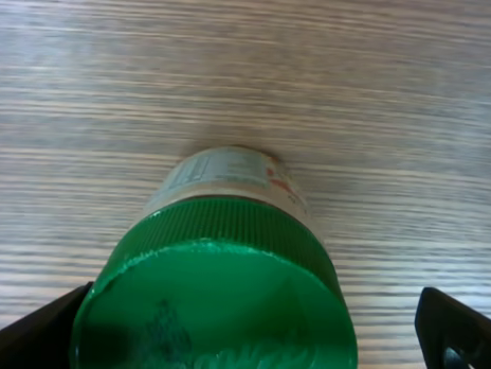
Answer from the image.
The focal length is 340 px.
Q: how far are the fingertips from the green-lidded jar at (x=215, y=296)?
around 0.026 metres

